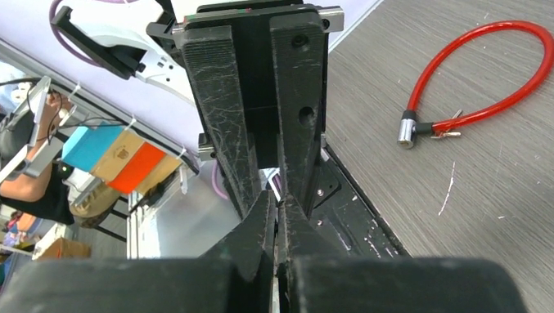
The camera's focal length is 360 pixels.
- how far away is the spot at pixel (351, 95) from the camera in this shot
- Roughly 0.678 meters.
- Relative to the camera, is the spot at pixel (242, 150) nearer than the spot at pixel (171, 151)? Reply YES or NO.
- YES.
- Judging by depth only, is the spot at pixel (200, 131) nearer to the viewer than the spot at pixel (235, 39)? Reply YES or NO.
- NO.
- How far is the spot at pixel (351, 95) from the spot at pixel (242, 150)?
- Roughly 0.553 meters.
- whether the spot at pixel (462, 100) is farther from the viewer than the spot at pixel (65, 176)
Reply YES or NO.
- NO.
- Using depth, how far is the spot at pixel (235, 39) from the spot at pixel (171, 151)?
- Roughly 0.764 meters.
